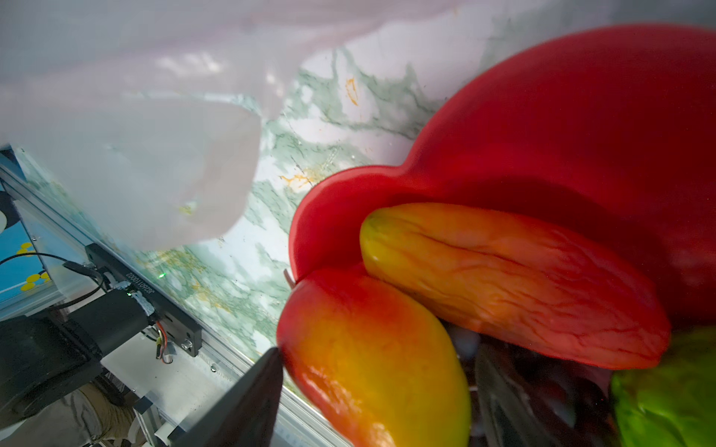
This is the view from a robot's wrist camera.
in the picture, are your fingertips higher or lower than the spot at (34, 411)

higher

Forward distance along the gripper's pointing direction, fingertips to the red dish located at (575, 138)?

2.5 cm

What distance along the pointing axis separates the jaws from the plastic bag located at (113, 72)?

15.4 cm

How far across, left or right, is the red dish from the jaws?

6.8 cm to the right

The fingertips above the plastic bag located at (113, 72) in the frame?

no

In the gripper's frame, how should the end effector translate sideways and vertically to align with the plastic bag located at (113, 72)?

20.1 cm to the left; 9.6 cm up

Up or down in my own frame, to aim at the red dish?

up

